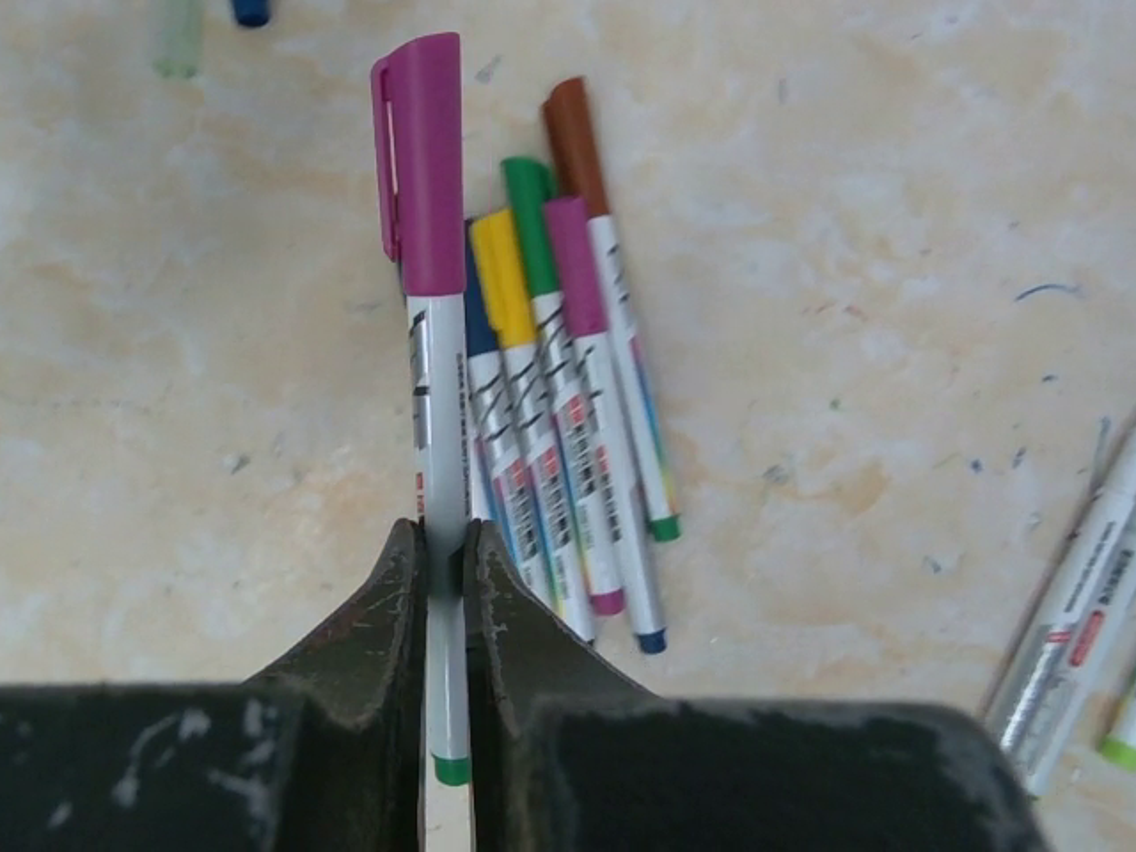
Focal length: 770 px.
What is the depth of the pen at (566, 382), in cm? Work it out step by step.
Physical size ≈ 13.9 cm
Endpoints: (524, 159), (611, 612)
Size in pixels = √((611 − 524)² + (612 − 159)²) = 461 px
Depth = focal length × physical size ÷ size in pixels = 770 × 13.9 ÷ 461 = 23.2 cm
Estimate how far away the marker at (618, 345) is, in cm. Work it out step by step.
Physical size ≈ 13.9 cm
Endpoints: (560, 84), (662, 540)
Size in pixels = √((662 − 560)² + (540 − 84)²) = 467 px
Depth = focal length × physical size ÷ size in pixels = 770 × 13.9 ÷ 467 = 22.9 cm
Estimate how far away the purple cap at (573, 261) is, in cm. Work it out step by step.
Physical size ≈ 3.9 cm
Endpoints: (563, 200), (587, 334)
Size in pixels = √((587 − 563)² + (334 − 200)²) = 136 px
Depth = focal length × physical size ÷ size in pixels = 770 × 3.9 ÷ 136 = 22.1 cm
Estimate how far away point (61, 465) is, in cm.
24.3
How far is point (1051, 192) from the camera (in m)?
0.236
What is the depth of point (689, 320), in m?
0.239
